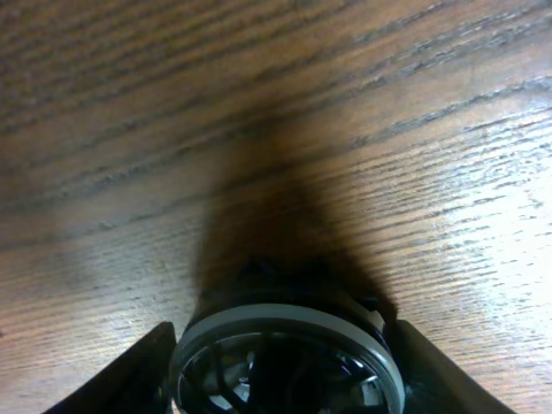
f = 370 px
Would you say the spot at (17, 337) or the spot at (261, 87) is farther from the camera?

spot at (17, 337)

Is the spot at (360, 44) less than 40 mm away from where the picture was taken?

No

What is the distance between the spot at (17, 337) and the spot at (360, 44), measured point to point, in millimeters? A rough figure will do.

129

distance from camera to the spot at (522, 96), in millimeters? A rough figure will do.

69

depth of the spot at (106, 40)
[millimeters] A rough figure will do.

71

how far away is the spot at (106, 40) from the spot at (83, 177)
[millimeters] A rough figure will do.

32

Can you tell how far the spot at (330, 382) is from the camera, in millimeters? A rough figure will do.

73

Judging from the image, how far is the spot at (261, 87) from the spot at (330, 382), in millimeters? A rough figure will do.

59

